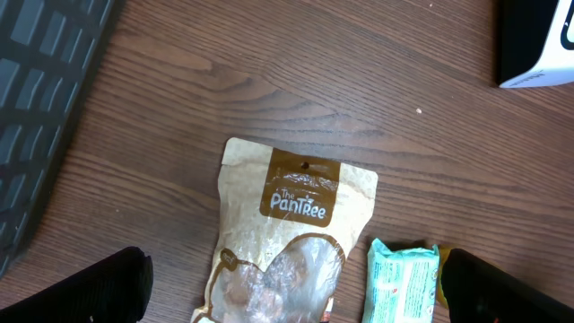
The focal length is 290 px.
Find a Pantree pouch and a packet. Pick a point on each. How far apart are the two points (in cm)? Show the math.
Pantree pouch: pixel (298, 198), depth: about 27.0 cm
Packet: pixel (404, 270), depth: about 28.9 cm
Difference across the image: about 13.0 cm
Depth difference = 28.9 - 27.0 = 1.9 cm
Total distance = sqrt(difference across the image^2 + depth difference^2) = sqrt(13.0^2 + 1.9^2) = 13.1 cm
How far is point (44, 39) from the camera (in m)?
0.174
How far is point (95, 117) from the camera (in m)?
0.270
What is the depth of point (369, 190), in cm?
29.6
